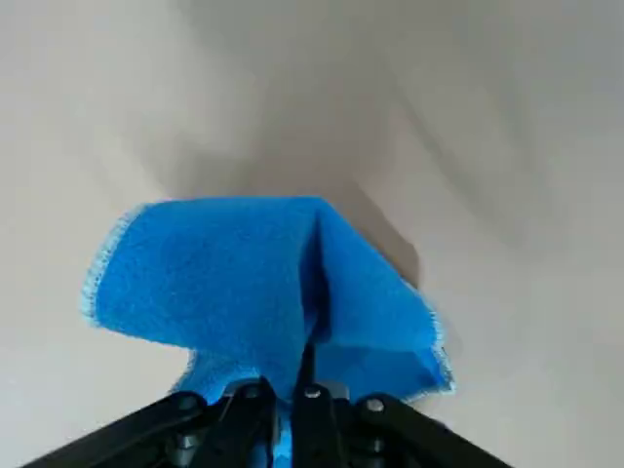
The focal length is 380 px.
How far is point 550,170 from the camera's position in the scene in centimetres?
17.8

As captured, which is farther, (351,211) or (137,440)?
(351,211)

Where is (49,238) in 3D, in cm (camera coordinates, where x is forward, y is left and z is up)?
(20.5, 14.5, 0.1)

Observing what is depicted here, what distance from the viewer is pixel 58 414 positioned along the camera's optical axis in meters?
0.244

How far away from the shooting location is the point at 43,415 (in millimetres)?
245

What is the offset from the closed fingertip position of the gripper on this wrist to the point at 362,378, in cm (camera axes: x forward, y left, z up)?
(0.1, -2.8, -0.7)

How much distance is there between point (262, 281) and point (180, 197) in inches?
3.63

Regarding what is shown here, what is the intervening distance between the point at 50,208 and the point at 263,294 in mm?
149

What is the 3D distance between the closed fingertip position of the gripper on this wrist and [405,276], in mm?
78

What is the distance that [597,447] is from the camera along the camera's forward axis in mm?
226

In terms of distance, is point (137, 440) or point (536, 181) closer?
point (137, 440)

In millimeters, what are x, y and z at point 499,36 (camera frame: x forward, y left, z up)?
(162, -81, 88)

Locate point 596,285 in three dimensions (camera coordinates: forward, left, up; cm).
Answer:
(19.5, -14.7, -2.4)

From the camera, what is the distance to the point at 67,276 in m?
0.212

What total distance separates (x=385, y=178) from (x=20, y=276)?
0.689 ft

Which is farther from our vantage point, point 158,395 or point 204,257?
point 158,395

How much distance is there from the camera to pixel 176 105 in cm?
17.9

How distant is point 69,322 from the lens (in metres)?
0.221

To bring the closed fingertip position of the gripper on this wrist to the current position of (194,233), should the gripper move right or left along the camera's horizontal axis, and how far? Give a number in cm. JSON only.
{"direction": "left", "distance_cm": 3.2}

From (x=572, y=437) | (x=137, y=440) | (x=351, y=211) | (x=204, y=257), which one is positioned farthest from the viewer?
(x=572, y=437)

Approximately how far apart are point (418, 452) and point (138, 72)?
0.616 feet

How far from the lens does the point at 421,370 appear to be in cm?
16.7

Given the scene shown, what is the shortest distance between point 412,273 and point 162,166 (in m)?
0.139

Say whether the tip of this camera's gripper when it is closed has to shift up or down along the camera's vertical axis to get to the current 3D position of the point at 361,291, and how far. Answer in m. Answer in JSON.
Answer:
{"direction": "up", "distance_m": 0.030}

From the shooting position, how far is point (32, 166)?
19.3cm

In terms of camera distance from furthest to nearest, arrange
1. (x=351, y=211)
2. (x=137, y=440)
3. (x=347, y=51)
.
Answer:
1. (x=351, y=211)
2. (x=347, y=51)
3. (x=137, y=440)

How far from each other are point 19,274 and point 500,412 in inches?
11.45
